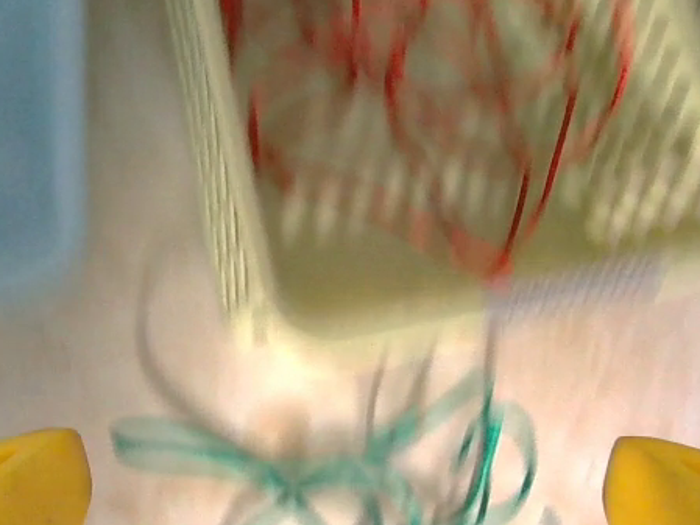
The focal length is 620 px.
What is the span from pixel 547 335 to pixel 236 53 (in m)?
0.191

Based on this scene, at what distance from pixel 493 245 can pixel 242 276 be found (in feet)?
0.450

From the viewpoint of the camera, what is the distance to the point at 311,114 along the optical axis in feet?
0.864

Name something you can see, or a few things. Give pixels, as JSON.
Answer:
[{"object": "green cables", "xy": [376, 493]}]

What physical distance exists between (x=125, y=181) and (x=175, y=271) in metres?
0.039

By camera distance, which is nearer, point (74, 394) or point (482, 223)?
point (74, 394)

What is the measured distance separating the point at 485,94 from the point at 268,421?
190 mm

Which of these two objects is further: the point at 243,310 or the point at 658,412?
the point at 658,412

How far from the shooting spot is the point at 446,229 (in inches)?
10.99

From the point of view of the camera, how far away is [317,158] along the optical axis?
0.851 ft

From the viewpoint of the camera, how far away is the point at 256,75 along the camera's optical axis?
25.6cm

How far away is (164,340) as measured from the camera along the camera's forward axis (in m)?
0.221

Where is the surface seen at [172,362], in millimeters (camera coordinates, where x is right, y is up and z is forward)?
(-64, -36, 220)

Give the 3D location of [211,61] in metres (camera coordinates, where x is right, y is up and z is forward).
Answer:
(-0.037, 0.054, 0.162)

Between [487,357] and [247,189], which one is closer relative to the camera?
[247,189]

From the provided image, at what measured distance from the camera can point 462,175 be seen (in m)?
0.290

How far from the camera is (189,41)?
0.682 ft

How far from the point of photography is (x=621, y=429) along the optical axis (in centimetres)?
29.8
